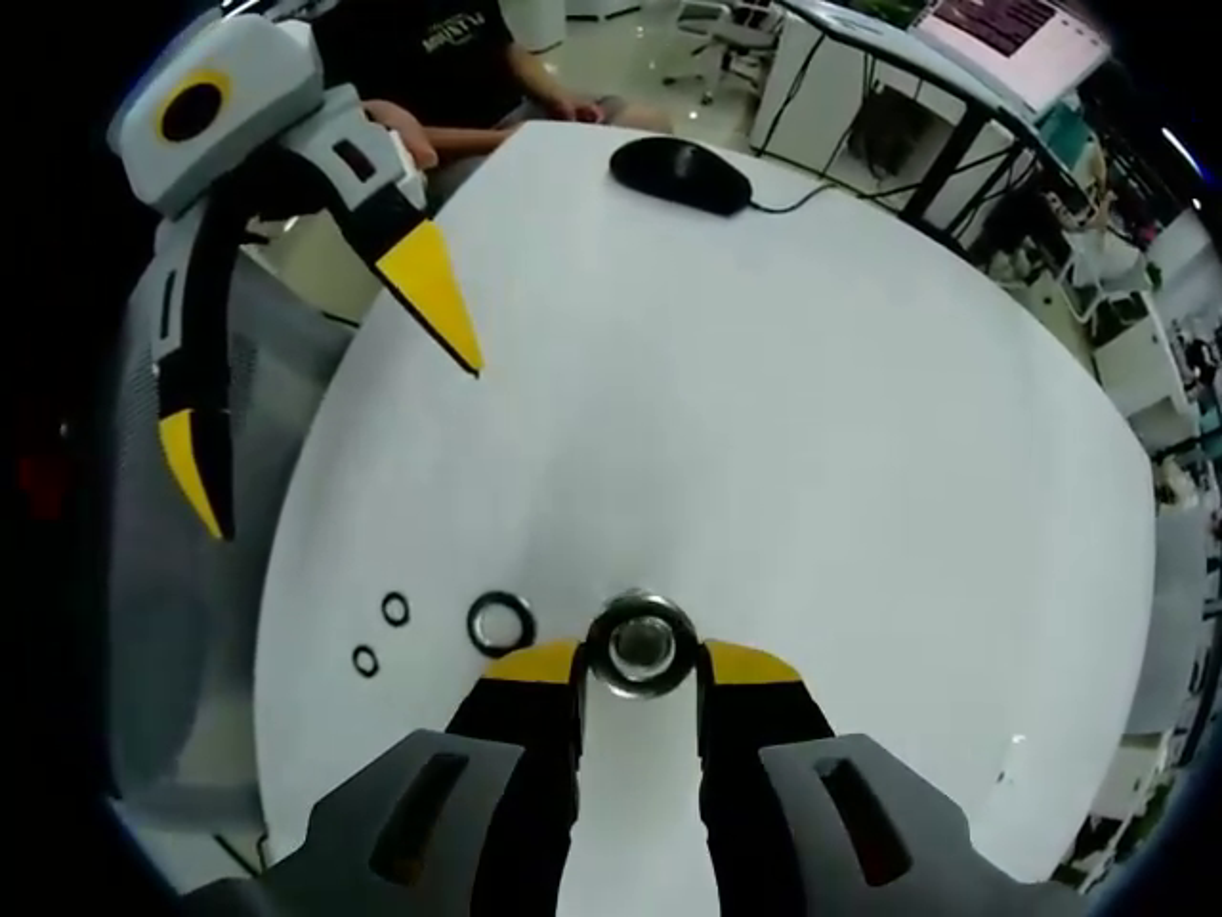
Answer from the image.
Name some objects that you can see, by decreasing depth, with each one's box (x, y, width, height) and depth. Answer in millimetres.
1. black computer mouse: [609, 136, 143, 80]; 232 mm
2. white desk: [256, 122, 897, 793]; 206 mm
3. black ring: [466, 590, 71, 69]; 182 mm
4. black ring: [351, 644, 29, 34]; 171 mm
5. black ring: [584, 596, 115, 103]; 128 mm

